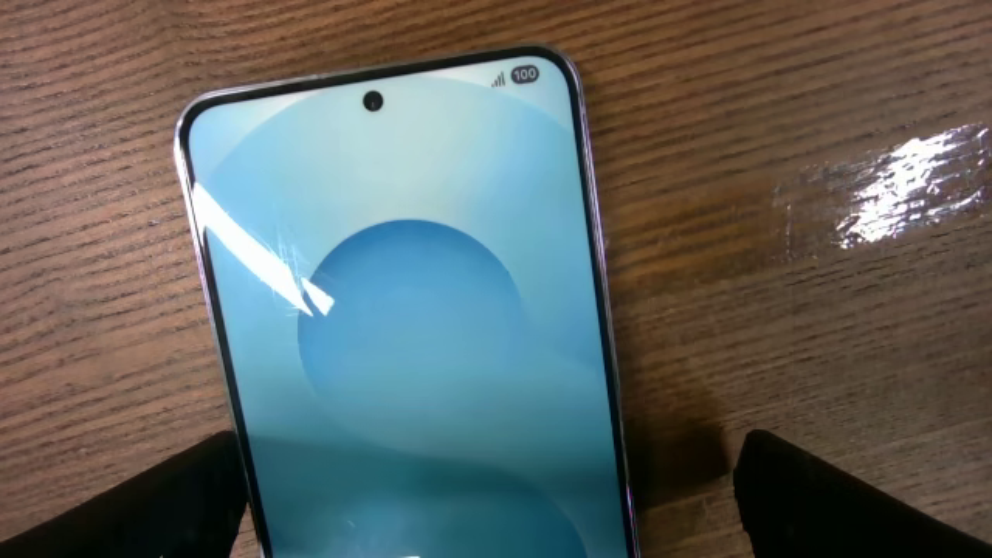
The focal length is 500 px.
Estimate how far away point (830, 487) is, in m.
0.071
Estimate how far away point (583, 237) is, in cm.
9.2
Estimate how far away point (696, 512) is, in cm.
10.3
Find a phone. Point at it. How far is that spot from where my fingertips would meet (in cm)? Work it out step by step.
Where the fingertips would meet: pixel (492, 457), depth ≈ 9.5 cm
Phone: pixel (391, 185), depth ≈ 8.9 cm
Forward = object depth - fingertip depth = 8.9 - 9.5 = -0.6 cm
Right of the fingertips ≈ -1.8 cm
Down from the fingertips ≈ -5.1 cm
Distance = √(forward² + right² + down²) = √((-0.6)² + (-1.8)² + (-5.1)²) = 5.4 cm
